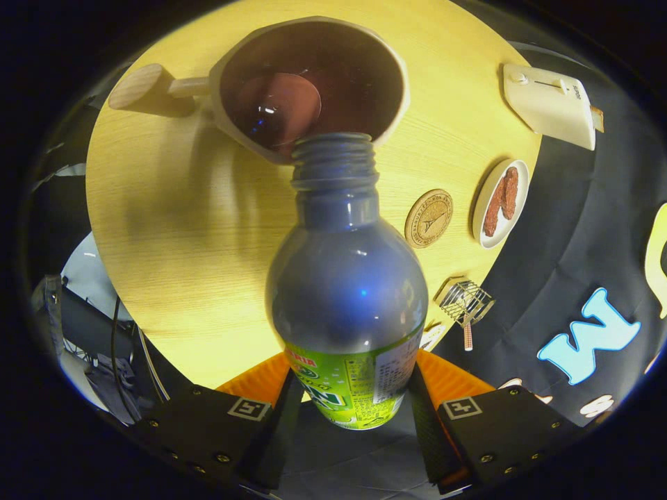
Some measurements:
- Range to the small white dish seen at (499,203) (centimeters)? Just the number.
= 34.8
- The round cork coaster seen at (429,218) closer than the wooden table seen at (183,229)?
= Nope
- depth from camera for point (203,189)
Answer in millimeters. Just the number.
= 184
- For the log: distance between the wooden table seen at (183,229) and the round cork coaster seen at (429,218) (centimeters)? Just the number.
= 31.7
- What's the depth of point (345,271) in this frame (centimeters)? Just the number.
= 6.8
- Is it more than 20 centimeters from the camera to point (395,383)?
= Nope
